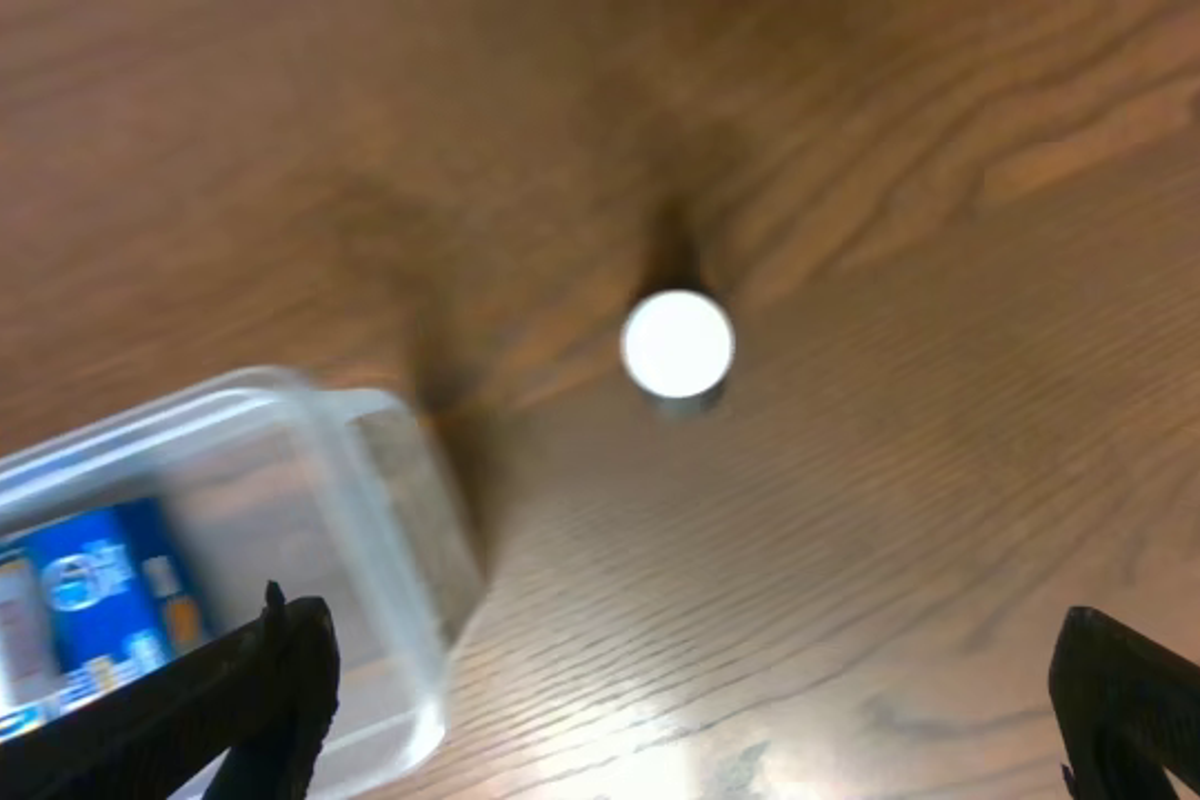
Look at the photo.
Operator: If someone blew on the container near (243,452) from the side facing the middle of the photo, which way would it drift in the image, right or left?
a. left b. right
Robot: a
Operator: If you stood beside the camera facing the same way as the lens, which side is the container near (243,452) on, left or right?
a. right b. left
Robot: b
